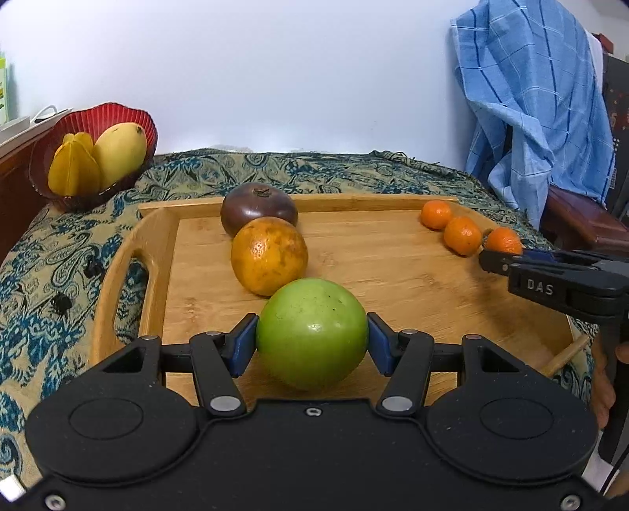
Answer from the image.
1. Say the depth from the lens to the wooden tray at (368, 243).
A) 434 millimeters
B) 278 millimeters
B
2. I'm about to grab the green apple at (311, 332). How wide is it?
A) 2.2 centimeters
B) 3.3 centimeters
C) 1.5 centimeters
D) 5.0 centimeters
D
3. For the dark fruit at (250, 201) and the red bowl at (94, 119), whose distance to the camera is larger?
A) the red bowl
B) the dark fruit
A
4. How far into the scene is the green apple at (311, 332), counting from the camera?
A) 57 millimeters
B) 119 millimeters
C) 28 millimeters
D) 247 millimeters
B
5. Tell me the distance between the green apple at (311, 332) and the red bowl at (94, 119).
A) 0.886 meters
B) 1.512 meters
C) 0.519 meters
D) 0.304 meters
C
